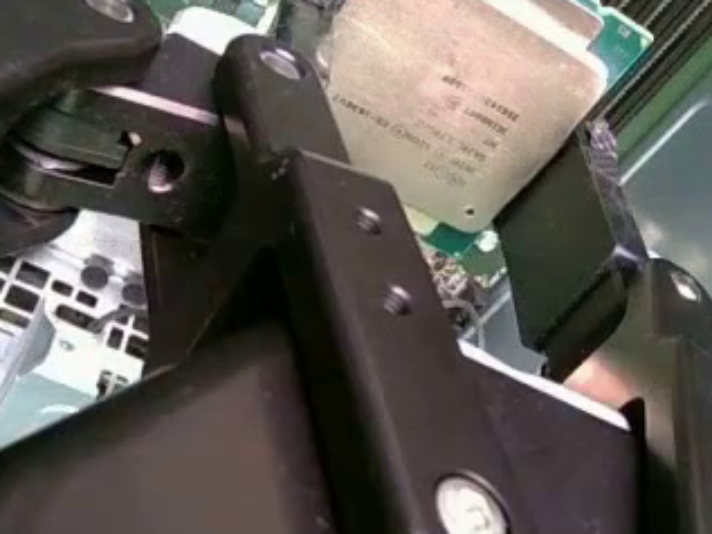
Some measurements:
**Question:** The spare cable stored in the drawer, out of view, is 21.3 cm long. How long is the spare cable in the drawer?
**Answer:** The spare cable in the drawer is 21.3 cm long.

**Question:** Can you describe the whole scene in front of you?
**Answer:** Black mechanical gripper parts with screws and threaded holes fill much of the view. Behind them is a silvery metal square with printed markings and green circuit board around it. A pale panel with rectangular cut-outs shows at the left, and dark parallel ridges are at the top right.

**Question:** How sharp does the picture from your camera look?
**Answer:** Somewhat blurry and low-resolution

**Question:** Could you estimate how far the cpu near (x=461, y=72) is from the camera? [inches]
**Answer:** 5.6 in

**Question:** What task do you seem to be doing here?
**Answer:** I seem to be handling a computer processor with my gripper, perhaps to install or remove it.

